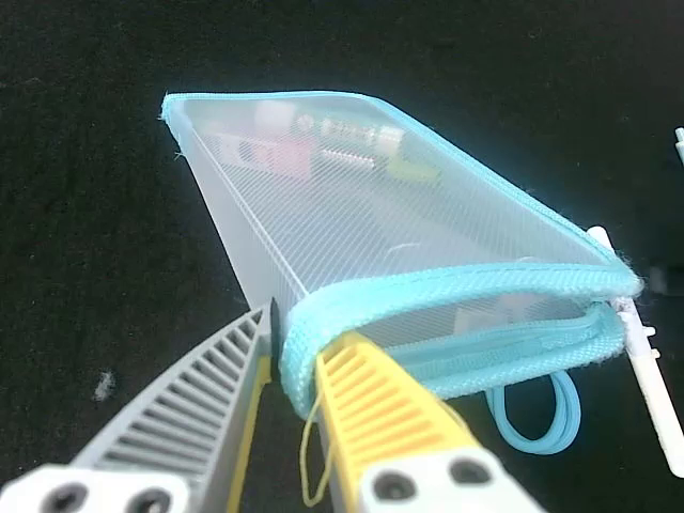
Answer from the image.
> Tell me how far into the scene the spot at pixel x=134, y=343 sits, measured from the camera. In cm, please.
From the lens, the spot at pixel x=134, y=343 is about 27.2 cm away.
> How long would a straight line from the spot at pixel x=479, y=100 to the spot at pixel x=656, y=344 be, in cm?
The distance from the spot at pixel x=479, y=100 to the spot at pixel x=656, y=344 is 21.0 cm.
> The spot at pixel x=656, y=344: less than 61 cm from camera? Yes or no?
Yes
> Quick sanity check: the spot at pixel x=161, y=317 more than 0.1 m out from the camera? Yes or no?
Yes
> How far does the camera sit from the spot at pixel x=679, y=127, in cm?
The distance between the lens and the spot at pixel x=679, y=127 is 36.7 cm.
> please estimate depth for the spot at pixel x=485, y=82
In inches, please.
The camera sees the spot at pixel x=485, y=82 at a depth of 15.3 in.
